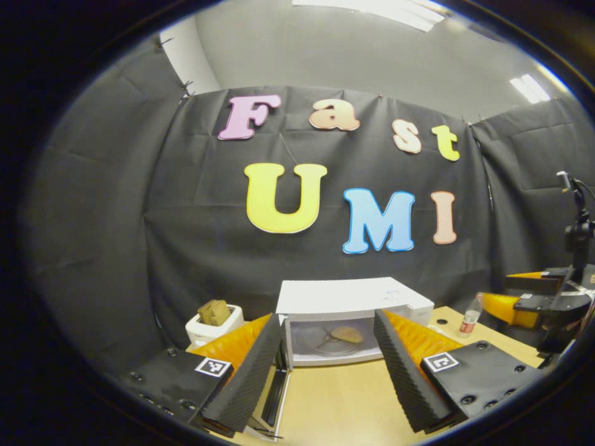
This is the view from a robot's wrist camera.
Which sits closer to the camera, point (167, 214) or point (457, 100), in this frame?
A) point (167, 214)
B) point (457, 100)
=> A
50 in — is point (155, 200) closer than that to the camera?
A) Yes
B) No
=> A
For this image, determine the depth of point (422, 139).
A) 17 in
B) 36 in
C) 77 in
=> B
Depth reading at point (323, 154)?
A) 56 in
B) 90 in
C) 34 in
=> C
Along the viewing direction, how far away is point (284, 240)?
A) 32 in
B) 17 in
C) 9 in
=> A
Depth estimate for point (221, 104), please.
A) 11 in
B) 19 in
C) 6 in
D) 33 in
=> D
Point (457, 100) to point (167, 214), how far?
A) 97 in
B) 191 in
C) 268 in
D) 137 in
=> A
